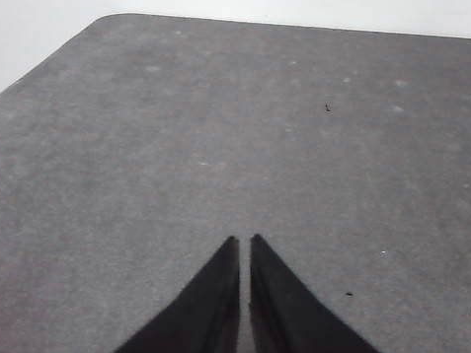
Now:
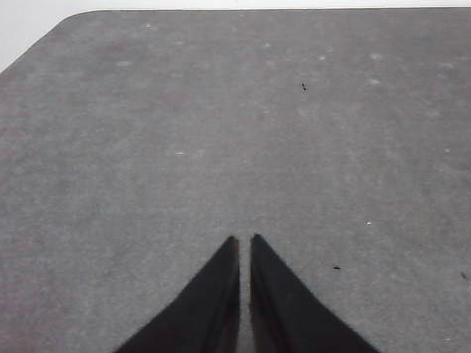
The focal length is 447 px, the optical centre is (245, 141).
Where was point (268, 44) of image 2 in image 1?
[294, 62]
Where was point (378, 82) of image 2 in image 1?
[401, 109]
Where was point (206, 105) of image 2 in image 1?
[231, 117]
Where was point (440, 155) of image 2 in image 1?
[459, 190]
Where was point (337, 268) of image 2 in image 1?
[349, 294]
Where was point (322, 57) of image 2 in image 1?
[346, 79]
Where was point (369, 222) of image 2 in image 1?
[384, 251]
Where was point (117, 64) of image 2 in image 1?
[146, 69]
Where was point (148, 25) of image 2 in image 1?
[178, 32]
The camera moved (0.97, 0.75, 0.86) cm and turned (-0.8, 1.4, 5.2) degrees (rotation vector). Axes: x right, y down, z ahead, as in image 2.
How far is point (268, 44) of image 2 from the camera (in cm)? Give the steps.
Same point in image 1: (294, 62)
Lens distortion: small
Corrected for the turn = (294, 62) rotated by (0.8, -1.4, -5.2) degrees = (275, 52)
Parallax in y = 52 - 44 = 8 px, too small to triangulate
Depth by eye ≈ 57.4 cm
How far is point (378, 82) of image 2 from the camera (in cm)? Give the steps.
Same point in image 1: (401, 109)
Lens distortion: small
Corrected for the turn = (401, 109) rotated by (0.8, -1.4, -5.2) degrees = (385, 90)
Parallax in y = 90 - 82 = 8 px, too small to triangulate
Depth by eye ≈ 47.6 cm
